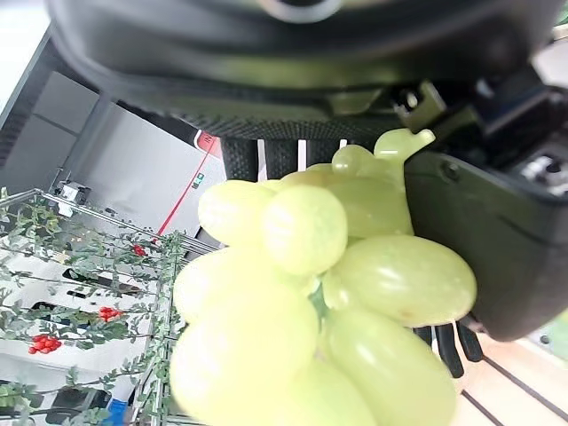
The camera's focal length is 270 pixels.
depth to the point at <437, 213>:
6.8 centimetres
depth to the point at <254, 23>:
4.3 centimetres
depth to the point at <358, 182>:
8.2 centimetres
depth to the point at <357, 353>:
6.1 centimetres
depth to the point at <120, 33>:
4.5 centimetres
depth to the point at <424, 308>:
6.1 centimetres
